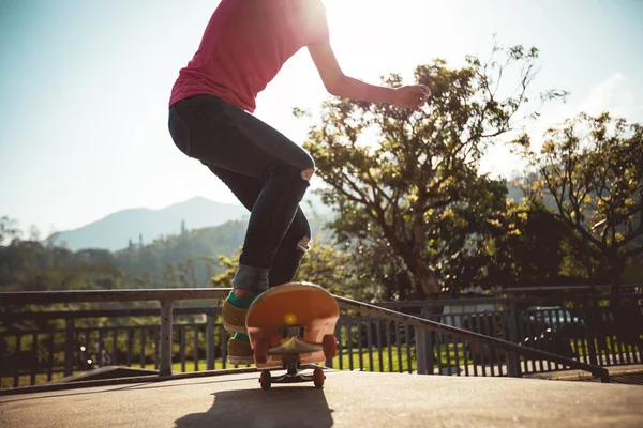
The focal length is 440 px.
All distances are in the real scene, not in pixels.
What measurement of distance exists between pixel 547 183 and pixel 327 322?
79.1 feet

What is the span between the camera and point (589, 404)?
3.74 ft

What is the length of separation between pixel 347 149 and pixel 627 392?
20.3 m

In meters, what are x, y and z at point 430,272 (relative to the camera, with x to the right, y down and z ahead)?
(5.17, 2.78, 21.02)

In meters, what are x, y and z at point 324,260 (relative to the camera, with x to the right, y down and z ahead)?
(0.25, 4.43, 42.00)

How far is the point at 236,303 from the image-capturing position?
1.89 metres

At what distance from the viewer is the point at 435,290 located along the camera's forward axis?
2078 cm

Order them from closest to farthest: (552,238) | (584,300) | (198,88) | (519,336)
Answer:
(198,88), (519,336), (584,300), (552,238)

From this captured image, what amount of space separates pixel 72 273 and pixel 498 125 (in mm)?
61965

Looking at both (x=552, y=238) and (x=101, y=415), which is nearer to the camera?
(x=101, y=415)

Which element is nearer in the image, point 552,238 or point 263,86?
point 263,86

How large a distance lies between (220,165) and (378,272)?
3271 cm

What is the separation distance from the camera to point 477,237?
35500 millimetres

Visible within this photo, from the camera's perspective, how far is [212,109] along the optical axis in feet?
6.24

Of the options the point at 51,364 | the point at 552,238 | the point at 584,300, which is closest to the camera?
the point at 51,364

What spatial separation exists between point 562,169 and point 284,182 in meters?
24.4

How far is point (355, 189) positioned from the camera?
21984mm

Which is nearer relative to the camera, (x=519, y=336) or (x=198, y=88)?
(x=198, y=88)

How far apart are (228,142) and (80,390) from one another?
231cm

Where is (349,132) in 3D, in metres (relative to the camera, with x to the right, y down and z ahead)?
(1.38, -3.98, 21.44)

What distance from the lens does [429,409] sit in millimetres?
1249

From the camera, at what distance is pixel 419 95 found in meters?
2.28

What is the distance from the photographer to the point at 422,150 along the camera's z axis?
2045 centimetres
